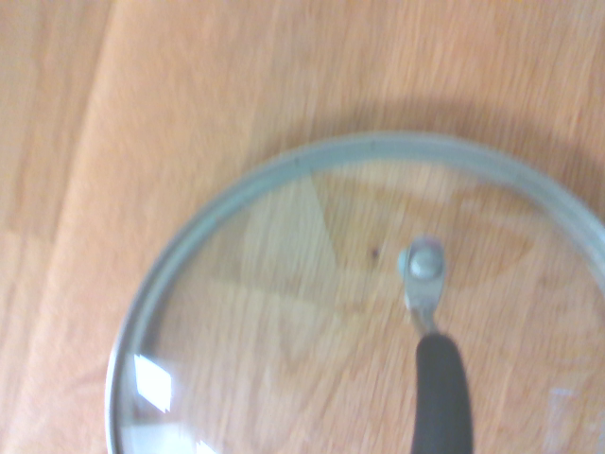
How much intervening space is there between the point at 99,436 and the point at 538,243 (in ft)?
0.521

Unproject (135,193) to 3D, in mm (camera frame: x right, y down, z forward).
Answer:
(-55, -9, 188)

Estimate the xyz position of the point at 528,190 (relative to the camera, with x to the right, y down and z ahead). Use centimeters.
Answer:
(7.3, -1.0, 18.8)

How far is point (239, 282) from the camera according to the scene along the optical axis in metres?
0.190

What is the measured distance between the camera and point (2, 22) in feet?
0.606

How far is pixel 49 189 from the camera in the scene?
0.188 metres

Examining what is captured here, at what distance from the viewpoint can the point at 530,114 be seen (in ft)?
0.619

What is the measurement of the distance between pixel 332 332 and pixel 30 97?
0.124 m

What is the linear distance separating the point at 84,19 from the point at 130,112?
32mm

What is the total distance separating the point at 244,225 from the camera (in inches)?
7.43

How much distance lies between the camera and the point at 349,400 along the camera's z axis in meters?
0.193

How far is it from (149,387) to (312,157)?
0.093 m

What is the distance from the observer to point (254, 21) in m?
0.186

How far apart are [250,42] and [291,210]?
2.20 inches

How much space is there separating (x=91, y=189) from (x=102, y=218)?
1.0 cm

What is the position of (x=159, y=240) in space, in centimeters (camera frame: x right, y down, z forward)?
(-4.8, 0.6, 18.9)

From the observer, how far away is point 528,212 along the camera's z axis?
0.190 metres

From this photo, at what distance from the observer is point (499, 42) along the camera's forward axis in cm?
18.7
